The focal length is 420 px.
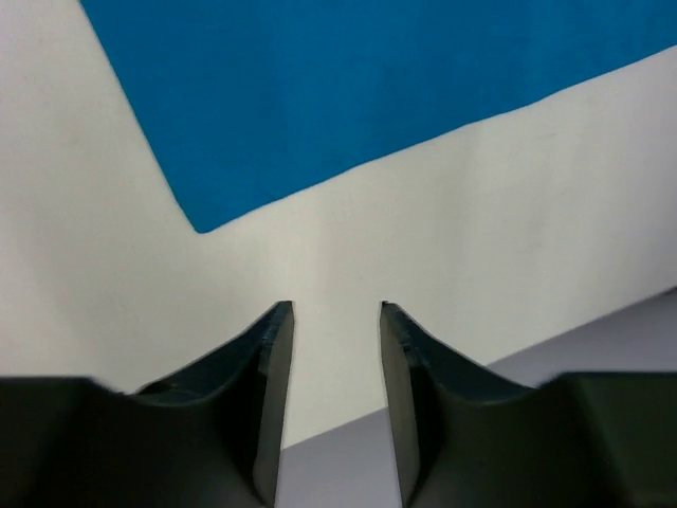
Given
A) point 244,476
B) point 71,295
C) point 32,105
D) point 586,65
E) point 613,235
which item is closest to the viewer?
point 244,476

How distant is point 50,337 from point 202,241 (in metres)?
0.10

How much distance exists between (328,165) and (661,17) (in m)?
0.21

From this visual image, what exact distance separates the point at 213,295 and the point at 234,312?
1.9 centimetres

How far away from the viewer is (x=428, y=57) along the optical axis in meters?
0.21

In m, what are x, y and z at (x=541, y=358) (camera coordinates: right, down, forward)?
(0.215, 0.110, 0.432)

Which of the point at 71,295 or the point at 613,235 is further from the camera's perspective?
the point at 613,235

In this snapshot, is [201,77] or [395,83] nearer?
[201,77]

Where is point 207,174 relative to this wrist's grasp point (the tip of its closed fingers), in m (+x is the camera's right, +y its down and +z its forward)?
(-0.063, -0.059, 0.057)

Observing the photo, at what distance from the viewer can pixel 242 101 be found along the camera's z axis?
0.631 feet

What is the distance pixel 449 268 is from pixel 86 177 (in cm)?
23.2

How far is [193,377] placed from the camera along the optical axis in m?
0.08

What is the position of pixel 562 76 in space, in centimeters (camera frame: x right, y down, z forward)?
(13.3, -10.3, 24.2)

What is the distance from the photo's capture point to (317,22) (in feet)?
0.60

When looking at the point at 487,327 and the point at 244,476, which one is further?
the point at 487,327

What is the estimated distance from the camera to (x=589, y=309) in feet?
1.33

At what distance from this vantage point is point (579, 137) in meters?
0.27

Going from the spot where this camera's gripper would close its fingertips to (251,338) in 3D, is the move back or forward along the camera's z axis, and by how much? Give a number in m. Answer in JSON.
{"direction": "back", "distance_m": 0.044}

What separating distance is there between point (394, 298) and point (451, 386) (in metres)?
0.23

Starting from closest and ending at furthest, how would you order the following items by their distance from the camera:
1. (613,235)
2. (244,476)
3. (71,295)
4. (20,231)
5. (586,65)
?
(244,476)
(20,231)
(71,295)
(586,65)
(613,235)

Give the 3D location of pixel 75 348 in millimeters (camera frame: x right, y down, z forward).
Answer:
(-149, 55, 237)

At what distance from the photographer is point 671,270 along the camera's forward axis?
41.3 cm

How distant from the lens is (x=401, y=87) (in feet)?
0.70

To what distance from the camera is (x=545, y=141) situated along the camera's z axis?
26.6cm

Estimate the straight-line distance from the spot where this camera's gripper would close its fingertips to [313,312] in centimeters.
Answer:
13.7

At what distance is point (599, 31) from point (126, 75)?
24.9 centimetres

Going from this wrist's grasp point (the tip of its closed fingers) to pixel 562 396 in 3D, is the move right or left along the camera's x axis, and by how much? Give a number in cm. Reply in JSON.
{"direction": "right", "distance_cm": 1.9}
